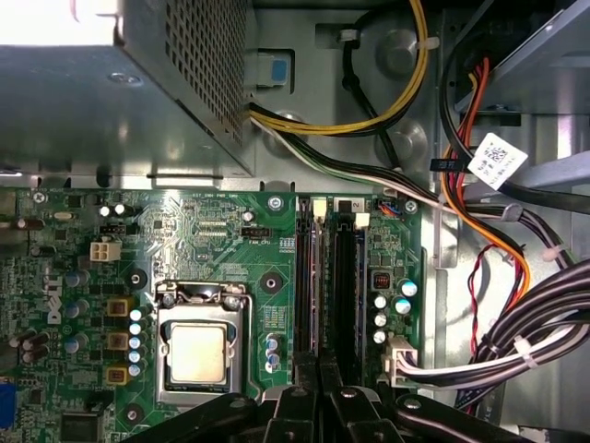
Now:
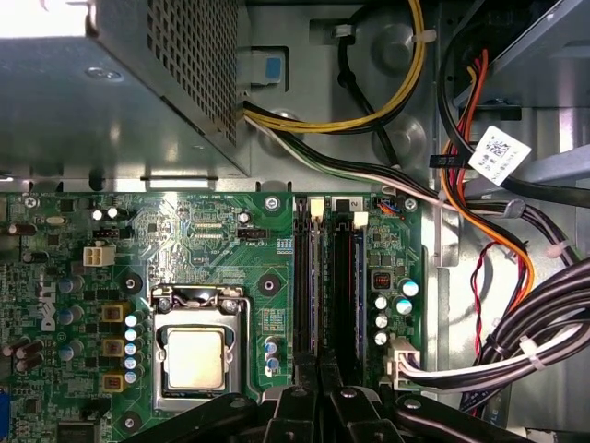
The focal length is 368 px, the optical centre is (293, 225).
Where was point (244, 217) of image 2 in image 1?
[248, 216]
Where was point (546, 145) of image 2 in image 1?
[544, 150]
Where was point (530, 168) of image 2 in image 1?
[527, 174]
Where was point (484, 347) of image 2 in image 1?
[479, 346]
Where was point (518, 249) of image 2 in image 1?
[515, 252]
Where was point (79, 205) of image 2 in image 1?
[87, 201]
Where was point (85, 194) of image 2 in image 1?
[92, 190]
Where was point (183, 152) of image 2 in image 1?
[190, 152]
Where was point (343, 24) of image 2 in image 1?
[348, 29]
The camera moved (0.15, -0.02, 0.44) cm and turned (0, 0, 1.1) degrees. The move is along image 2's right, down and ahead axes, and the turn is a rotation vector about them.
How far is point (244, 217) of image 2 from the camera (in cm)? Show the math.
Same point in image 1: (248, 216)
Lens distortion: small
With the camera's turn undone = (248, 216) rotated by (0, 0, -1.1) degrees = (248, 217)
Disparity in x = 248 − 244 = 4 px, too small to triangulate
Depth ≈ 19.4 cm
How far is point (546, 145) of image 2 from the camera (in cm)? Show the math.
Same point in image 1: (544, 150)
Lens distortion: small
With the camera's turn undone = (544, 150) rotated by (0, 0, -1.1) degrees = (543, 145)
Disparity in x = 543 − 546 = -3 px, too small to triangulate
Depth ≈ 19.6 cm
